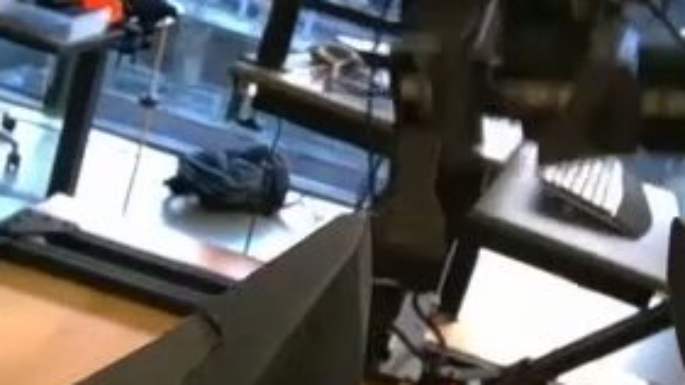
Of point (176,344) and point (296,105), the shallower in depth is point (176,344).
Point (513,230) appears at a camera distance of 45.4 in.
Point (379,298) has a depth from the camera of 30.6 in.
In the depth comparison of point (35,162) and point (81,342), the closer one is point (81,342).
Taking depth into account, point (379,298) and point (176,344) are 28.0 in apart.
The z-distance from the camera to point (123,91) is 136.9 in.
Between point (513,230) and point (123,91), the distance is 104.3 in.
